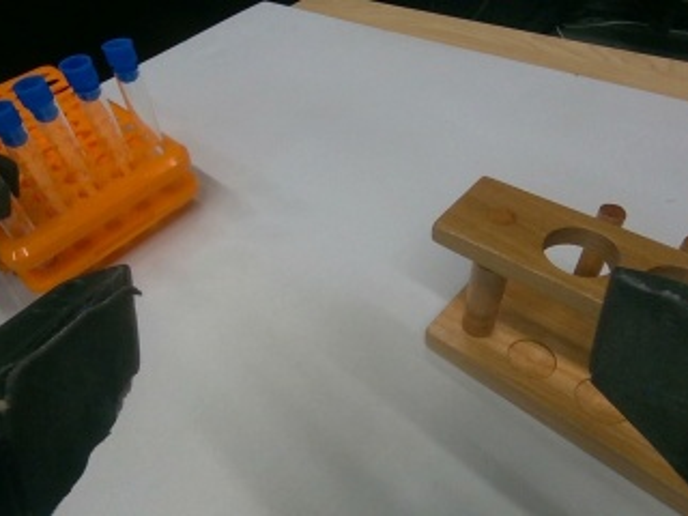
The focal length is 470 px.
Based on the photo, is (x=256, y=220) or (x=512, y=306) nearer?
(x=512, y=306)

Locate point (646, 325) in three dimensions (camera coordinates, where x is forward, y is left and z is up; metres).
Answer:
(0.078, -0.049, -0.011)

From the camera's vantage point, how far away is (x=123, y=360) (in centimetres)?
7.7

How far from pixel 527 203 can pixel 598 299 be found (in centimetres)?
4.5

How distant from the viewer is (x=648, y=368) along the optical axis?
7.8cm

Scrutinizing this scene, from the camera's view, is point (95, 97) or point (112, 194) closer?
point (95, 97)

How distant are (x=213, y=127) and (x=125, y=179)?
13.9 centimetres

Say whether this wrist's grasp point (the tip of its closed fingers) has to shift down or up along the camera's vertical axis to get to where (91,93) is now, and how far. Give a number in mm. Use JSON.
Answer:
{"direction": "up", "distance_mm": 95}

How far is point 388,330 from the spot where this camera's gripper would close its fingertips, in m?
0.137

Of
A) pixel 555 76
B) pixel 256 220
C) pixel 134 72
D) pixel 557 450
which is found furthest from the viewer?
pixel 555 76

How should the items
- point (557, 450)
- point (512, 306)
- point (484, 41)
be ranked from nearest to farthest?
point (557, 450) → point (512, 306) → point (484, 41)

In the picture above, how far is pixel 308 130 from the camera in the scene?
0.381 metres

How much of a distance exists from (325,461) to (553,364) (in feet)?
0.351

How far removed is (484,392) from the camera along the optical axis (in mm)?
217

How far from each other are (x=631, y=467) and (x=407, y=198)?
187 millimetres

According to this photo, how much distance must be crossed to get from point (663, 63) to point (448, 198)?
27.3 centimetres

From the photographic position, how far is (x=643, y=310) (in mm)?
78

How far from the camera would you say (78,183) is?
27.7cm

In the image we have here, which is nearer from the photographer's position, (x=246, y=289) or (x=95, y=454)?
(x=95, y=454)

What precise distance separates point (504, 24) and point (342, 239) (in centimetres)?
149.4

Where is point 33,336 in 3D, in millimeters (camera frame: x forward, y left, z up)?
(60, 42, -11)

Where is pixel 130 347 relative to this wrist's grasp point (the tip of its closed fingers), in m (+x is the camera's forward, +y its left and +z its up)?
(-0.034, 0.039, -0.009)

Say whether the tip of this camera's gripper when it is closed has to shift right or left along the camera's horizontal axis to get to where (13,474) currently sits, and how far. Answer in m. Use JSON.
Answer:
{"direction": "left", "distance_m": 0.041}

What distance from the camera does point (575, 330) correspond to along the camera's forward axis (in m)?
0.216

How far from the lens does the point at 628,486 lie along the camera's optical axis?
186mm

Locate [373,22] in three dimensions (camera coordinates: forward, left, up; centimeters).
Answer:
(54.8, -3.3, 27.6)

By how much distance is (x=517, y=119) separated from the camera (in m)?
0.356
